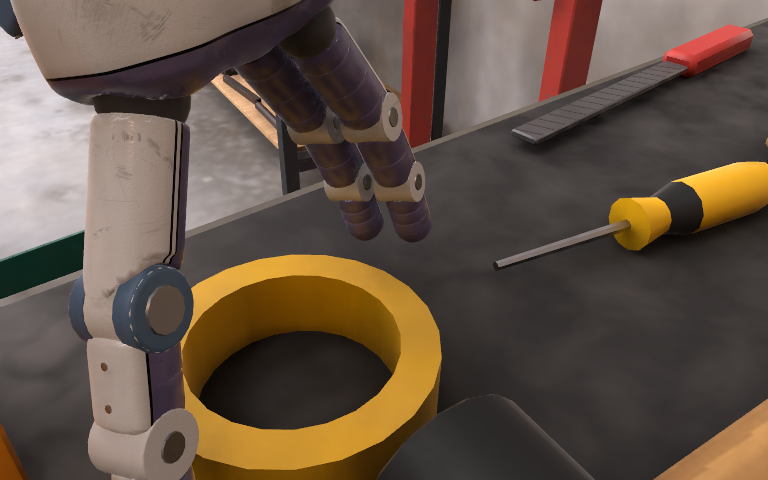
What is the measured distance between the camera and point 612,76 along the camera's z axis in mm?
538

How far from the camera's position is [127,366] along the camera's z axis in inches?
5.68

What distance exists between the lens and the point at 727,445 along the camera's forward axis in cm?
18.8

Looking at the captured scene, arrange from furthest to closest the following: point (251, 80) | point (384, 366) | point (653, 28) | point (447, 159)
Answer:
point (653, 28) > point (447, 159) > point (384, 366) > point (251, 80)

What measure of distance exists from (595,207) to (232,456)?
0.249 metres

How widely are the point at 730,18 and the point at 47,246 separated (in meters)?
1.688

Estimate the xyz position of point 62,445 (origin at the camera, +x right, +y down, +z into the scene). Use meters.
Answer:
(-0.112, 0.072, 0.224)

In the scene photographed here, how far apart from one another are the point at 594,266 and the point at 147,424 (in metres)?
0.230

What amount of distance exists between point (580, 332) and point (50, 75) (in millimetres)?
220

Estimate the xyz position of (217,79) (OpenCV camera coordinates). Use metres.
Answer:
(-0.692, -0.667, 2.663)

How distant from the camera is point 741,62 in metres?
0.555

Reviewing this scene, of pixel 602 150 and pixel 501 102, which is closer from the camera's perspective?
pixel 602 150

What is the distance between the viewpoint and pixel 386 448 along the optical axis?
7.67 inches

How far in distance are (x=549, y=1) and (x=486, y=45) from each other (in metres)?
0.324

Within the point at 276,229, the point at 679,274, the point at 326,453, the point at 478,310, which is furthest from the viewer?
the point at 276,229

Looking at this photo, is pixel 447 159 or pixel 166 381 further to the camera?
pixel 447 159

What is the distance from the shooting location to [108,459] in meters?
0.151

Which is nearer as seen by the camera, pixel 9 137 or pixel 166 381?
pixel 166 381

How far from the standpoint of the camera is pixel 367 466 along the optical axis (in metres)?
0.194

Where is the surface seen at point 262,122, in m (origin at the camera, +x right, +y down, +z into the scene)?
(-0.441, -0.426, 2.324)

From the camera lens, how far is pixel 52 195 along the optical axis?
7.269 ft

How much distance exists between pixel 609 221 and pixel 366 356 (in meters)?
0.153

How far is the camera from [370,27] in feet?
9.022
